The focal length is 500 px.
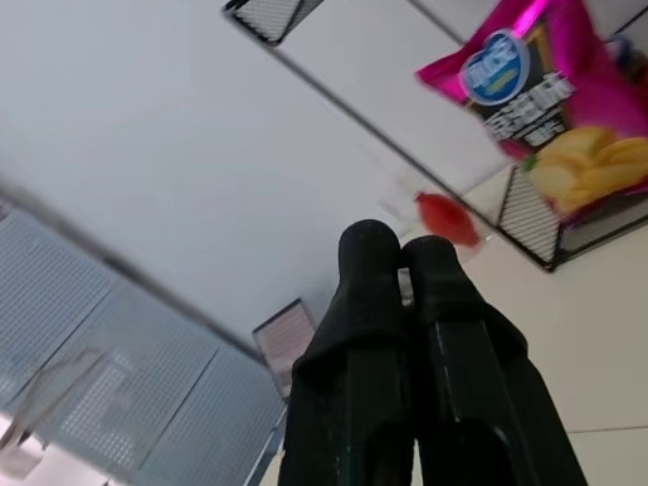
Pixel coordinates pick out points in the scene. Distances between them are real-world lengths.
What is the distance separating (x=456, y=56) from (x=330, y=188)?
50.0 centimetres

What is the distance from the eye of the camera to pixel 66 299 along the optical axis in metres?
1.46

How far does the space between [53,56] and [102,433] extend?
1001mm

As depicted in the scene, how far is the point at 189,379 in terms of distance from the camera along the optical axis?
5.051 feet

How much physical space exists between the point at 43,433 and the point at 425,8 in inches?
54.89

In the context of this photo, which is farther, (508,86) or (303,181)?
(303,181)

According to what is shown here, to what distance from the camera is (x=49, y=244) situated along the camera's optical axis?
4.875 ft

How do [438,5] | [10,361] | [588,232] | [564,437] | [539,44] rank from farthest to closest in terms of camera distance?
[10,361] > [438,5] > [588,232] > [539,44] > [564,437]

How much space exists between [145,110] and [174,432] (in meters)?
0.97

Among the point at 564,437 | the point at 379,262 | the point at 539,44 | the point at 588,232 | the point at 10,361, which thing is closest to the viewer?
the point at 564,437

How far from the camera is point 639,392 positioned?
276 mm

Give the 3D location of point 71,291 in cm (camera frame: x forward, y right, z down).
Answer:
(147.3, -73.4, 14.0)

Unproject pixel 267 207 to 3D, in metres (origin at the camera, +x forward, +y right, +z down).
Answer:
(0.992, -0.111, -0.072)

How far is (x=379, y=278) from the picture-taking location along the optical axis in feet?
0.27

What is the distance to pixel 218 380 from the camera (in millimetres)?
1575

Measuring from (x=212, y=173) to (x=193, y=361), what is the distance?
787 mm

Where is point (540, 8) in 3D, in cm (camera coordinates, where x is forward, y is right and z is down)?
(32.1, 14.7, -15.9)

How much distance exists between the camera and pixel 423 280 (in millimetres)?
82

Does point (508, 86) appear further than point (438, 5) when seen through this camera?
No

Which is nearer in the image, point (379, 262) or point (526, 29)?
point (379, 262)

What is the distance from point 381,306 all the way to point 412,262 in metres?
0.02

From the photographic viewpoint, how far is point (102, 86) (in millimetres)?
922

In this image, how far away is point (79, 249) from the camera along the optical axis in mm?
1530
